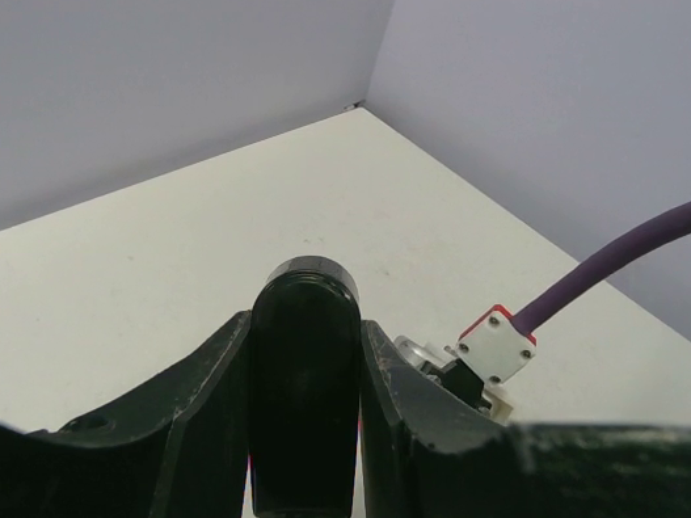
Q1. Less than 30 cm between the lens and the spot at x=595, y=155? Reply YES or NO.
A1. NO

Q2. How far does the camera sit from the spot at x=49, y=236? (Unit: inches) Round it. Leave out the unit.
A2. 19

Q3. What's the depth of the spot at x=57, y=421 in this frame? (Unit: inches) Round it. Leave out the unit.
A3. 14

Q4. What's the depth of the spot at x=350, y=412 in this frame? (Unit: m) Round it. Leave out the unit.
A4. 0.13

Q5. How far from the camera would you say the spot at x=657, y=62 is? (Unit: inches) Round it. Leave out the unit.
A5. 22

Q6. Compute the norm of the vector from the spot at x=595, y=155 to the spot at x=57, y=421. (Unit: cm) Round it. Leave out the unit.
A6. 63

